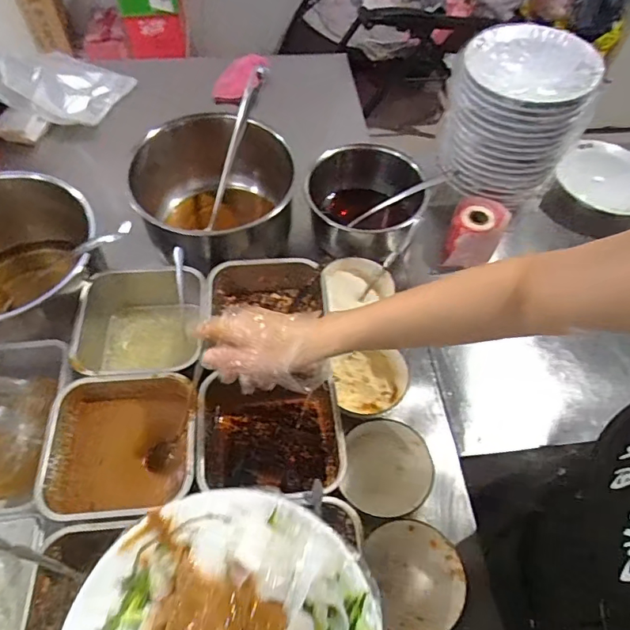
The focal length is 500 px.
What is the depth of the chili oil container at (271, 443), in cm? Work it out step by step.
Opposite edges: (196, 435), (344, 435)
Real span ≈ 17.6 cm
Span in the image = 344 − 196 = 148 px
Distance = focal length × real span / span in the image = 500 × 17.6 / 148 = 59.5 cm
